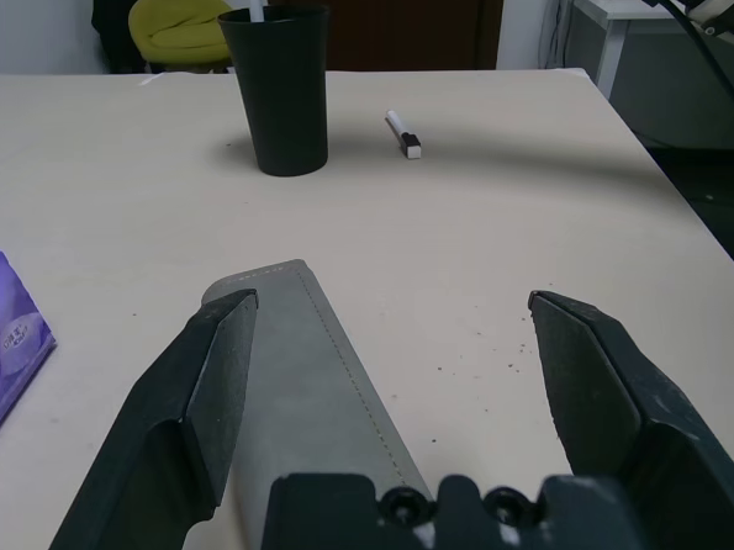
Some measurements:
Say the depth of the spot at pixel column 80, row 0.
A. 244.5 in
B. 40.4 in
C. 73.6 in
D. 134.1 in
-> C. 73.6 in
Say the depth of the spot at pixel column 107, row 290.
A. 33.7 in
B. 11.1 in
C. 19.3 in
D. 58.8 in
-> B. 11.1 in
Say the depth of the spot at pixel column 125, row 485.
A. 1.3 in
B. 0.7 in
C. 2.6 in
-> C. 2.6 in
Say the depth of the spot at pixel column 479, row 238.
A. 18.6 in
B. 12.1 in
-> B. 12.1 in
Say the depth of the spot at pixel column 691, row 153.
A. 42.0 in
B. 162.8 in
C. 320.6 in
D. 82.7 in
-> D. 82.7 in
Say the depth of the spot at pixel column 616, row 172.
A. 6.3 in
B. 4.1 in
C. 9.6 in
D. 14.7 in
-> D. 14.7 in
